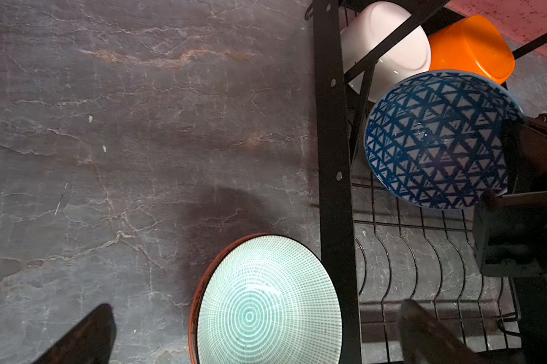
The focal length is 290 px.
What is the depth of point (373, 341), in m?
0.291
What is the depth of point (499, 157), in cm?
22.6
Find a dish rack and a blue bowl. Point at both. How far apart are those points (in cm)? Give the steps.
Dish rack: at (387, 240), depth: about 33.3 cm
Blue bowl: at (432, 134), depth: about 25.6 cm
Offset in the image plane: about 11.0 cm
Depth offset = 33.3 - 25.6 = 7.7 cm
Total distance = sqrt(offset in the image plane^2 + depth offset^2) = sqrt(11.0^2 + 7.7^2) = 13.4 cm
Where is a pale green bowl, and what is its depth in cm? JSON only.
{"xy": [269, 319], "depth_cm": 24.0}
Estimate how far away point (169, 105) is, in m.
0.289
